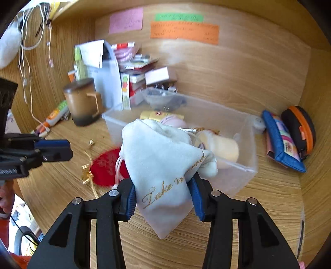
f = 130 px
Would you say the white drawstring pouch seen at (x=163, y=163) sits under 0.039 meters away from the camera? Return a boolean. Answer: False
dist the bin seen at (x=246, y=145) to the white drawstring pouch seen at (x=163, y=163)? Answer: ~179 millimeters.
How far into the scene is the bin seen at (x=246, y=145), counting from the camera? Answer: ~192 millimeters.
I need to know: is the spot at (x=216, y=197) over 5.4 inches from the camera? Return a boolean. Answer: False
